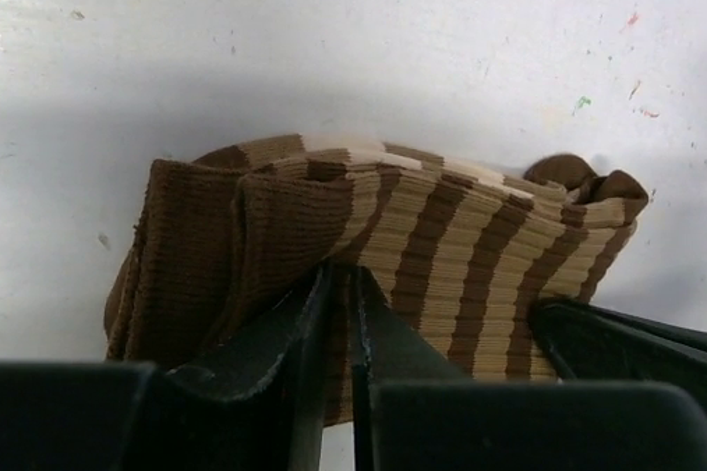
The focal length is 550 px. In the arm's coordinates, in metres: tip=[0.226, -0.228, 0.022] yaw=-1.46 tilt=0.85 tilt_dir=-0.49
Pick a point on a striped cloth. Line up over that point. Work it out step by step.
Striped cloth: pixel (462, 241)
Where the gripper would land: (340, 276)
Offset right in the image ≈ 0.043 m
Offset up in the image ≈ 0.004 m
Image right, in the arm's axes = (cos(yaw), sin(yaw)) = (cos(-1.46), sin(-1.46)) = (0.111, -0.994)
Image up, in the arm's axes = (-sin(yaw), cos(yaw)) = (0.994, 0.111)
Move = offset right × image right + offset up × image up = 0.043 × (0.111, -0.994) + 0.004 × (0.994, 0.111) = (0.009, -0.042) m
Goal = tip + move = (0.226, -0.228) + (0.009, -0.042) = (0.235, -0.270) m
Distance to move = √(0.009² + (-0.042)²) = 0.043 m
Lined up before moving (within 0.02 m)? 0.043 ≥ 0.02, so no
